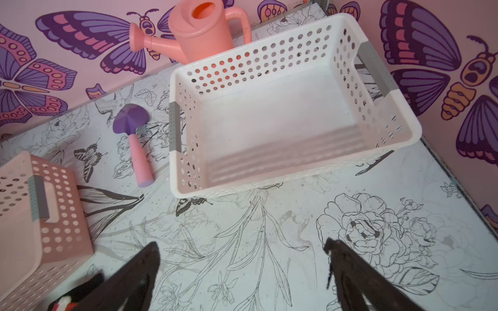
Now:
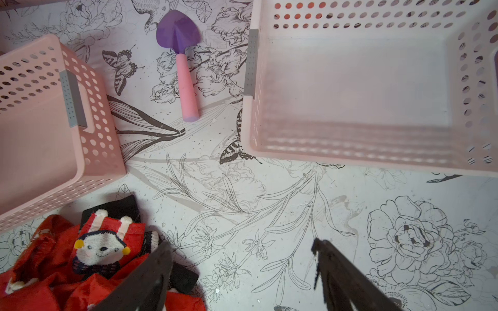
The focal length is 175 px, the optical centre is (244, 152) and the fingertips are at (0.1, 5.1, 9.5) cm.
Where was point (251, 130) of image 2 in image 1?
[180, 177]
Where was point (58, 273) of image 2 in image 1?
out of view
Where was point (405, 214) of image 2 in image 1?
[348, 211]
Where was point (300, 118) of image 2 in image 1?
[236, 154]
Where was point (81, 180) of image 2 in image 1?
[41, 270]
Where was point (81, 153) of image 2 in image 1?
[39, 243]
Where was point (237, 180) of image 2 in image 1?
[194, 227]
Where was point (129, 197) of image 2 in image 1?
[95, 276]
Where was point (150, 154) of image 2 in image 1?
[115, 227]
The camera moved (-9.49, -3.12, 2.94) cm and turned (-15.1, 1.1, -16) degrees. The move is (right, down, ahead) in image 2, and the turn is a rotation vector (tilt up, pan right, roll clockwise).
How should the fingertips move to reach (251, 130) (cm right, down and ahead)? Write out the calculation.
In image 1: (180, 177)
Lens distortion: small
With the camera's turn undone = (180, 177) rotated by (15.1, -1.1, 16) degrees = (177, 112)
Disparity in x = 177 − 251 = -74 px
Pixels from centre = 177 − 244 = -67 px
Depth = (focal length × move right − pixels from centre × move ahead) / disparity = (175 × (-9.49) − (-67) × 2.94) / (-74) = (-1660.75 − (-196.98)) / (-74) = -1463.77 / (-74) = 19.8 cm
Right of the camera ≈ 0.9 cm
Down from the camera ≈ -2.3 cm
Offset = (right, down, depth) − fingertips = (0.9, -2.3, 19.8) − (0.1, 5.1, 9.5) = (0.8, -7.4, 10.3) cm
If I closed now, would that point be between the fingertips? no
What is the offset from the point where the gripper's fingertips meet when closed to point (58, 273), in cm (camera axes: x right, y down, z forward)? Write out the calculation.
In image 1: out of view, so can't triangulate
Depth ≈ 21.2 cm
Right of the camera ≈ -22.6 cm
Down from the camera ≈ 13.7 cm
Offset = (right, down, depth) − fingertips = (-22.6, 13.7, 21.2) − (0.1, 5.1, 9.5) = (-22.7, 8.6, 11.7) cm
If I closed now, would that point be between the fingertips? no
